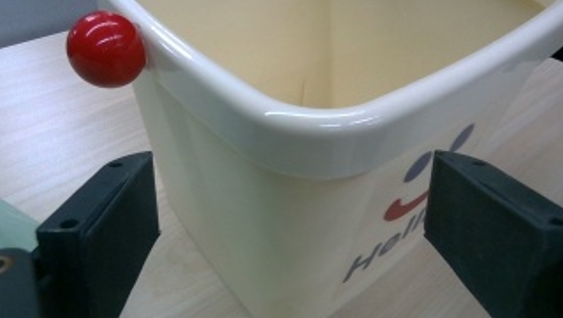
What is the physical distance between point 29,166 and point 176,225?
128mm

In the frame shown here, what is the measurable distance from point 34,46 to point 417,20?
15.59 inches

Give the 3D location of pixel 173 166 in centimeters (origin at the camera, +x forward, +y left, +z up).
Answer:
(19.5, 5.6, -0.4)

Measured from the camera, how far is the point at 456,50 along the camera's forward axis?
0.631ft

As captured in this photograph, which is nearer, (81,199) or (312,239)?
(81,199)

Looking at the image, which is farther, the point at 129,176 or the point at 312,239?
the point at 312,239

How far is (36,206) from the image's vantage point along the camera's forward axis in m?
0.246

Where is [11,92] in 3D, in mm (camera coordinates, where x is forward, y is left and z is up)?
(334, 248, 61)

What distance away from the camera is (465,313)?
0.708 ft

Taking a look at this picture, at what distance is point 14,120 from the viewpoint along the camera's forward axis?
30.6 centimetres

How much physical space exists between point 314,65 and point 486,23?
105 mm

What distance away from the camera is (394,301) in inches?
8.59

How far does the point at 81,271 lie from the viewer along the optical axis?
0.210 ft

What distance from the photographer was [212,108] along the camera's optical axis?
9.2 centimetres

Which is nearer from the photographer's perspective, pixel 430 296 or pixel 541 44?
pixel 541 44

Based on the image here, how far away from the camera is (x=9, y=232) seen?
0.753ft

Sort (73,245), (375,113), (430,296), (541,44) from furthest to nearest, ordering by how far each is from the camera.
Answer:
(430,296), (541,44), (375,113), (73,245)

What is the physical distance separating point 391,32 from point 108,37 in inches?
6.10

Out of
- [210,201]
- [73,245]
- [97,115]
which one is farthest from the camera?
[97,115]

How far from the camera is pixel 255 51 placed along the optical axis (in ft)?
0.749

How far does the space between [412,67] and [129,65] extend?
0.156 meters

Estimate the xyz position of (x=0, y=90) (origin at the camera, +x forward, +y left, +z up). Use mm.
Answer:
(336, 260, 63)

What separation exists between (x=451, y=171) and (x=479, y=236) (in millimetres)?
16
